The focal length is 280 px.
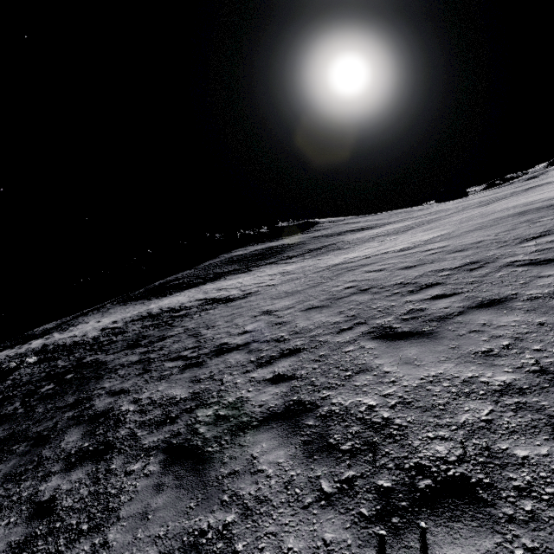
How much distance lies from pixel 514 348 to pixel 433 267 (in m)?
5.79

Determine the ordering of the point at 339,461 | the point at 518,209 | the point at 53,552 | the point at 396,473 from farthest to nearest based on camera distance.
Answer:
the point at 518,209 → the point at 53,552 → the point at 339,461 → the point at 396,473

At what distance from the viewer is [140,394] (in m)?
7.46

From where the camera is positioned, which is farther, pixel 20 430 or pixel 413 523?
pixel 20 430

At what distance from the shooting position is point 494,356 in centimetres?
369

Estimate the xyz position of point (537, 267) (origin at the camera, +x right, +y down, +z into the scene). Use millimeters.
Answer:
(5675, -217, 6043)

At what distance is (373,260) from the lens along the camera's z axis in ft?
48.6

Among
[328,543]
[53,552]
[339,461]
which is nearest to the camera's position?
[328,543]

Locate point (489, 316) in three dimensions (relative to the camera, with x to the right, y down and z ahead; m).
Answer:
(3.61, 0.67, 4.71)

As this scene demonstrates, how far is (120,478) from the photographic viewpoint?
14.0ft

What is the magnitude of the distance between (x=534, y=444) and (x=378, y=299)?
210 inches

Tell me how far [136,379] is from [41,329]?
4090cm

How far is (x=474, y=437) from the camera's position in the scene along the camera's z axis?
266 cm

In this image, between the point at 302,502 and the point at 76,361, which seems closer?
the point at 302,502

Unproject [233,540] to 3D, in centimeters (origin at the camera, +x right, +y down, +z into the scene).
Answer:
(-42, 253, 266)

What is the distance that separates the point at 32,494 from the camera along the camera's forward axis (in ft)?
15.8

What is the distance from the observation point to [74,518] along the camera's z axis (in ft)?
12.6

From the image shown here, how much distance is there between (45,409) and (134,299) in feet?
109

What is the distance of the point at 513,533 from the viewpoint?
1900 millimetres

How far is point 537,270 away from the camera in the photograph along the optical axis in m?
5.86

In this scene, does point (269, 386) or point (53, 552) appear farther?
point (269, 386)

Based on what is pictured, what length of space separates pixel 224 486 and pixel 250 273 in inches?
1133

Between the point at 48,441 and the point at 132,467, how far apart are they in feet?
13.9
